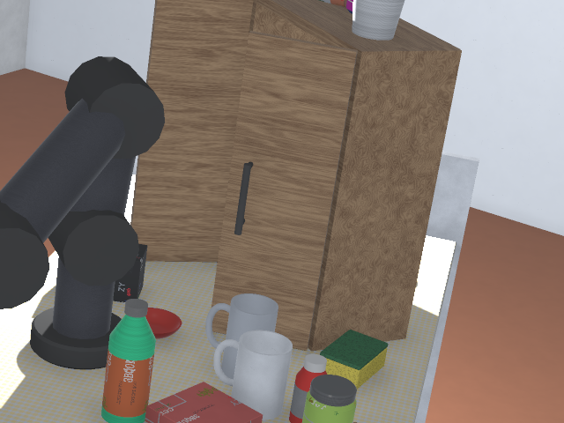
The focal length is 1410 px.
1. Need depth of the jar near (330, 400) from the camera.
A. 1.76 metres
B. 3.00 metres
A
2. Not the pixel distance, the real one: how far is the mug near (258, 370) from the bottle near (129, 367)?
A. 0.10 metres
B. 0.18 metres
B
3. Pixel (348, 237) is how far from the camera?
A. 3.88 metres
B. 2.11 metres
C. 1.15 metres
B
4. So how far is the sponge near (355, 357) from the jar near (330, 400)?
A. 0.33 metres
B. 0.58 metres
A
